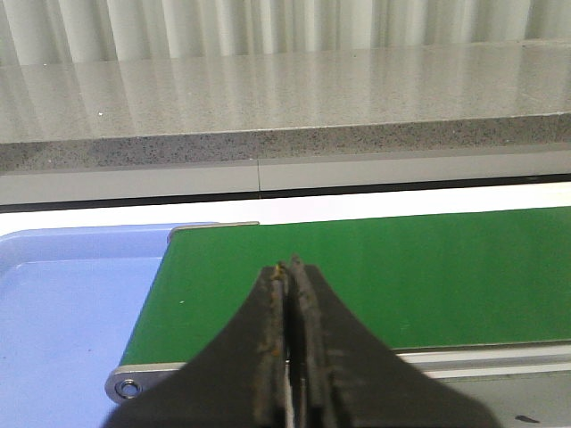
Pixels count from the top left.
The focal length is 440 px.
Distance of the light blue tray at 62,304 from the lens? Use a full sentence.
Answer:
The light blue tray at 62,304 is at a depth of 39.8 cm.
Distance of the spot at 176,271 from the lens? Use a full sentence.
Answer:
The spot at 176,271 is at a depth of 32.1 cm.
Distance of the belt at 401,268 from the lens? Use a full sentence.
Answer:
The belt at 401,268 is at a depth of 31.4 cm.
Distance of the spot at 118,382 from the lens? Use a full sentence.
Answer:
The spot at 118,382 is at a depth of 24.3 cm.
